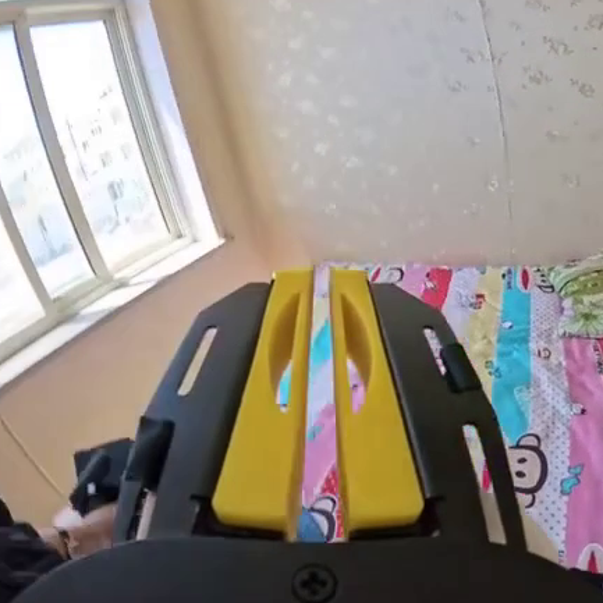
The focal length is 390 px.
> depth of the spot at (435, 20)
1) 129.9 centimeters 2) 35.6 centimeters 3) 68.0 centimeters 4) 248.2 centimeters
1
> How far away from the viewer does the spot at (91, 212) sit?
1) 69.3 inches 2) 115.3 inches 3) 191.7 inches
1
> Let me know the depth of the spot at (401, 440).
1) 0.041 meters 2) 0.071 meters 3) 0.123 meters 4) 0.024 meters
2
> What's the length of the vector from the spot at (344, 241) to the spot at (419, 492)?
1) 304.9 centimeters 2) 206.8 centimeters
2
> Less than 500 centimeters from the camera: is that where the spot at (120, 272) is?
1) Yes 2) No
1
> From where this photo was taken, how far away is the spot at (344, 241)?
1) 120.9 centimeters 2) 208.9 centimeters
2
